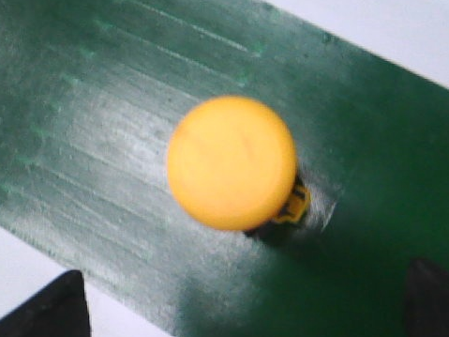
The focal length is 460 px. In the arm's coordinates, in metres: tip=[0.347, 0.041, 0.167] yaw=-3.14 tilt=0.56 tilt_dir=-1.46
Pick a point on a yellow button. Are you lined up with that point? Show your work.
Yellow button: pixel (231, 151)
Spot straight below the gripper: (265, 287)
Offset right in the picture: about -0.006 m
Offset up in the picture: about 0.041 m
Picture right, in the arm's axes = (cos(yaw), sin(yaw)) = (cos(-3.14), sin(-3.14)) = (-1.000, -0.002)
Picture up, in the arm's axes = (-sin(yaw), cos(yaw)) = (0.002, -1.000)
Move = offset right * picture right + offset up * picture up = -0.006 * (-1.000, -0.002) + 0.041 * (0.002, -1.000) = (0.006, -0.041) m
Goal = tip + move = (0.347, 0.041) + (0.006, -0.041) = (0.353, 0.000) m
Distance to move = sqrt(0.006^2 + (-0.041)^2) = 0.041 m
Lined up (within 0.02 m)? 0.041 >= 0.02, so no
